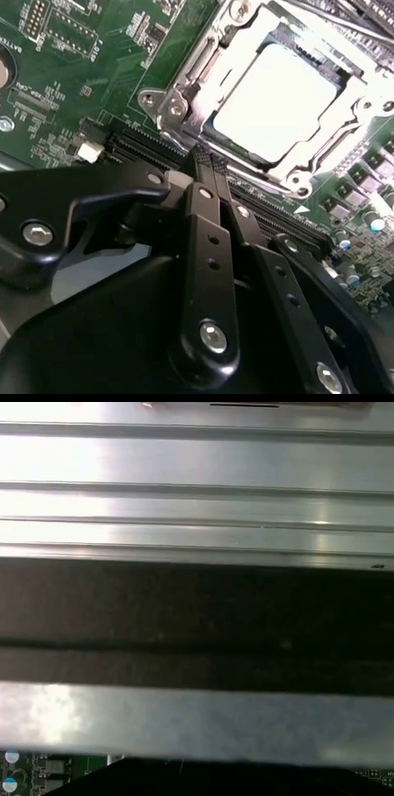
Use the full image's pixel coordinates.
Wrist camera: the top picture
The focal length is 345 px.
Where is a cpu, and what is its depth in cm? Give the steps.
Location: (275, 104)
Endpoints: (246, 149), (308, 64)
Span in the image = sqrt((308 - 246)**2 + (149 - 64)**2) = 105 px
Real span ~ 4.3 cm
Distance = focal length * real span / span in the image = 345 * 4.3 / 105 = 14.1 cm
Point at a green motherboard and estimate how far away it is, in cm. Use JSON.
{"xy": [74, 39], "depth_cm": 14.1}
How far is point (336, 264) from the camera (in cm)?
19.0
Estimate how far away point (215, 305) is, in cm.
7.0
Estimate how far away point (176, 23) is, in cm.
13.7
